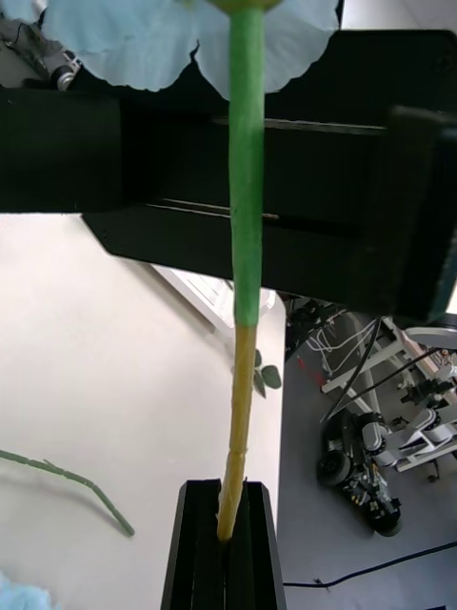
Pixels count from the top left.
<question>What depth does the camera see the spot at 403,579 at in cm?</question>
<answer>208.3cm</answer>
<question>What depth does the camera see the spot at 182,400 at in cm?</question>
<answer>53.2cm</answer>
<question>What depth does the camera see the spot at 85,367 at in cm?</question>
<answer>44.0cm</answer>
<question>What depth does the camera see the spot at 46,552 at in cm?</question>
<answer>30.3cm</answer>
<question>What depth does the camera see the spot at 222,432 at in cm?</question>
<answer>55.5cm</answer>
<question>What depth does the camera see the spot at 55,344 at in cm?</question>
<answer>42.8cm</answer>
